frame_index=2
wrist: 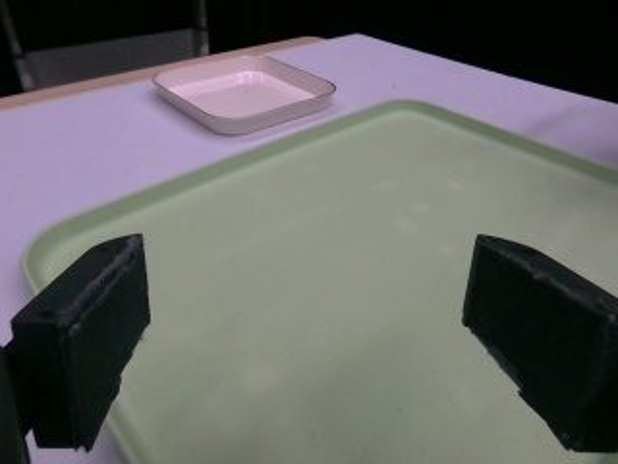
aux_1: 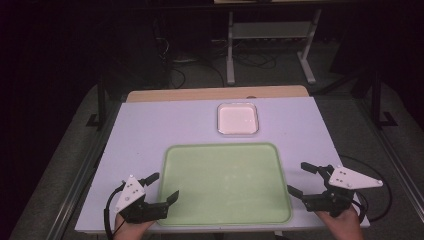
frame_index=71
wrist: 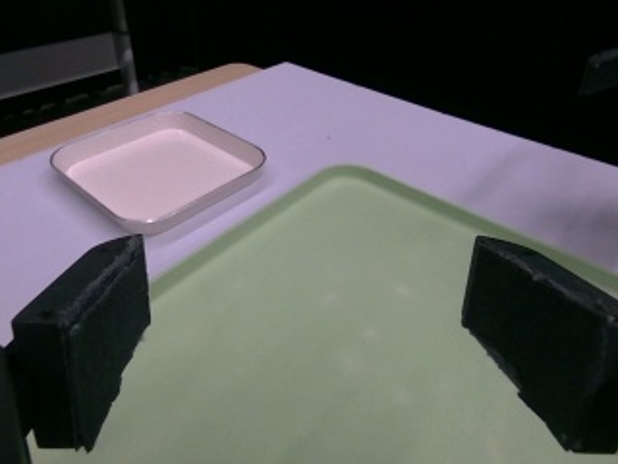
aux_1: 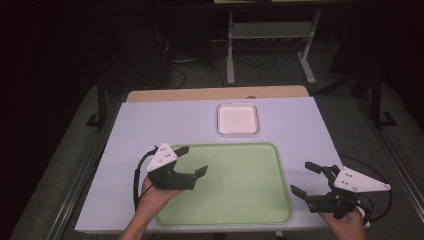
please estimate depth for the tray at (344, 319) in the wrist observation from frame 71 roughly 26.6 cm
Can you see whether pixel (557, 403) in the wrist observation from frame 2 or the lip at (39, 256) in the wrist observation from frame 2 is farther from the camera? the lip at (39, 256) in the wrist observation from frame 2
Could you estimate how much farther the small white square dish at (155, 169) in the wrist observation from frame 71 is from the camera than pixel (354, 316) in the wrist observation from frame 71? roughly 11.2 cm
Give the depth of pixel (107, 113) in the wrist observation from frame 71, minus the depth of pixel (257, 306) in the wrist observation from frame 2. 29.2 cm
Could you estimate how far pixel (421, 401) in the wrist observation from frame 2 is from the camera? roughly 18.3 cm
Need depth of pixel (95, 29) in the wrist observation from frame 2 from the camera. roughly 153.7 cm
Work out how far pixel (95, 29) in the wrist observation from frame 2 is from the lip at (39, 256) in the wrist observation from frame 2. roughly 167.6 cm
